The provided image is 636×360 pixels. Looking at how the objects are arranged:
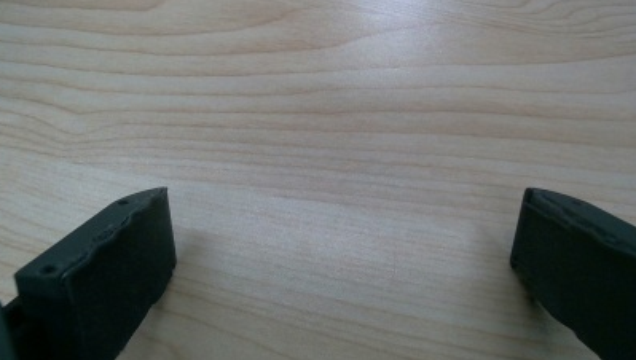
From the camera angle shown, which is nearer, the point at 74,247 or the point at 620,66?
the point at 74,247

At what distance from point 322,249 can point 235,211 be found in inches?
1.11

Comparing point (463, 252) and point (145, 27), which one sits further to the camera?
point (145, 27)

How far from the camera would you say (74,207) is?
0.10 m

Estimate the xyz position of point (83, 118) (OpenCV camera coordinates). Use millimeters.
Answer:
(-80, -21, 116)

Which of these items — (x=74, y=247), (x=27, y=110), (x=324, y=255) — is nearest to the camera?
(x=74, y=247)

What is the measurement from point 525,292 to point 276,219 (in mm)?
70

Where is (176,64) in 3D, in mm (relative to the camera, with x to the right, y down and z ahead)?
(-53, -43, 127)

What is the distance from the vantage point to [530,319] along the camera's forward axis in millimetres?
90

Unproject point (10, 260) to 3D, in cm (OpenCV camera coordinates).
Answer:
(-8.6, 2.2, 9.4)

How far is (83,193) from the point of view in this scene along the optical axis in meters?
0.10

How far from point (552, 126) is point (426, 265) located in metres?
0.07

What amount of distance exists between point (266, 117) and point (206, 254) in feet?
0.16

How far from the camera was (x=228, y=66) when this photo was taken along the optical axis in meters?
0.13

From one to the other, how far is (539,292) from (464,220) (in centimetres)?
2.8

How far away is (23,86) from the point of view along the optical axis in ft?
0.40

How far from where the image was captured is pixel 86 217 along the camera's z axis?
0.10 metres

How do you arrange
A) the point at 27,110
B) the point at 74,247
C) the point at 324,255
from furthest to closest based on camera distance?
1. the point at 27,110
2. the point at 324,255
3. the point at 74,247

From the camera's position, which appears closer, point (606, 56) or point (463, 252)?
point (463, 252)

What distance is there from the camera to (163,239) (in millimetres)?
80

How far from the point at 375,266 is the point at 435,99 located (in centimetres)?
6.4

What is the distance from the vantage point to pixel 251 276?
0.09 m

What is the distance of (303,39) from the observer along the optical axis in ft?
0.44
